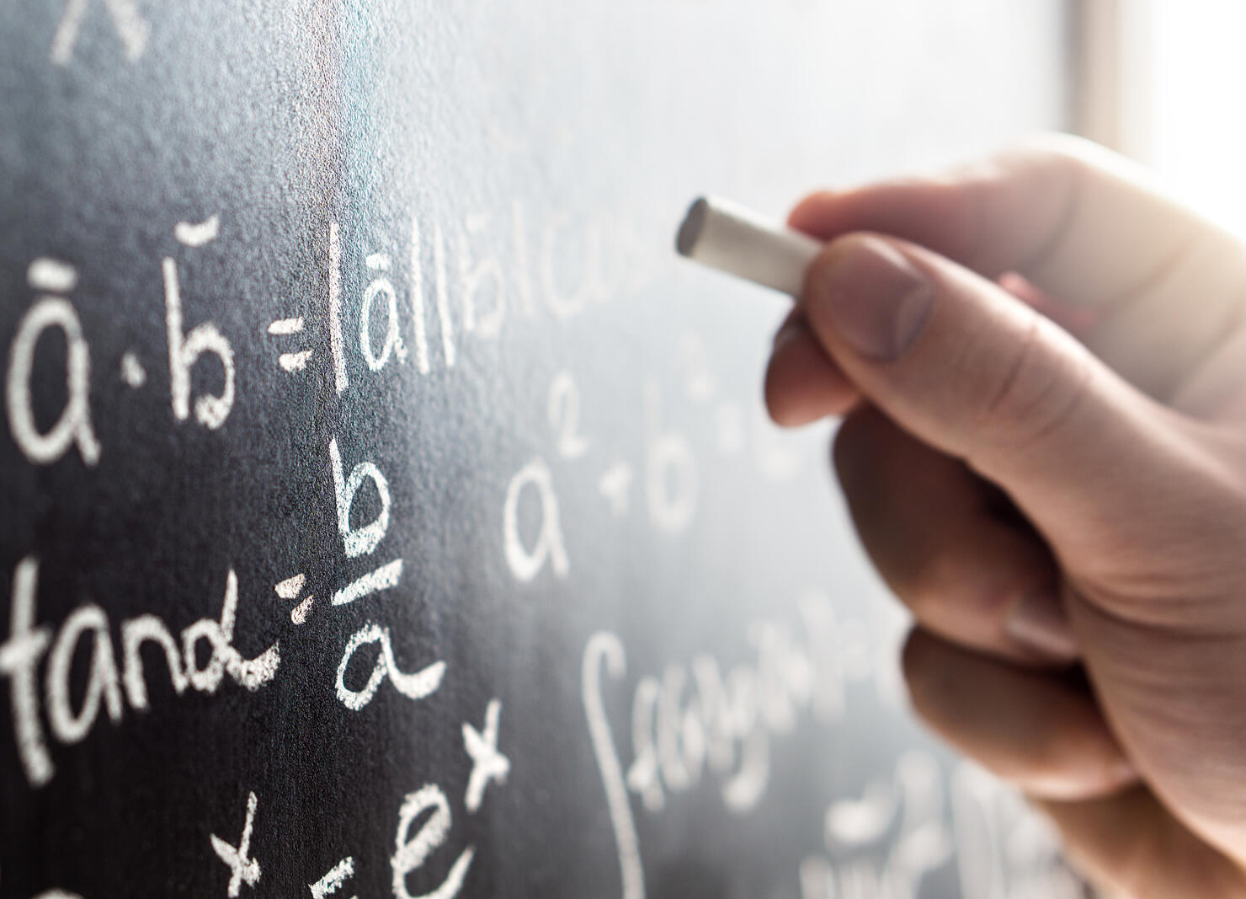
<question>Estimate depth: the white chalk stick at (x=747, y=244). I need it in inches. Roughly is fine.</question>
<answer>10 inches</answer>
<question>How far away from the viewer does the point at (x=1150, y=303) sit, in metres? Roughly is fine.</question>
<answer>0.32 metres</answer>
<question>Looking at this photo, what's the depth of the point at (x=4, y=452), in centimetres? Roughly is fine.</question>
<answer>19 centimetres</answer>
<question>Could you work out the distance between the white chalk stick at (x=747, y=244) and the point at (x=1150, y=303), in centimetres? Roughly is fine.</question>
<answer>11 centimetres</answer>
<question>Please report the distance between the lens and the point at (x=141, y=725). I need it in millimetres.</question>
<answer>205 millimetres</answer>
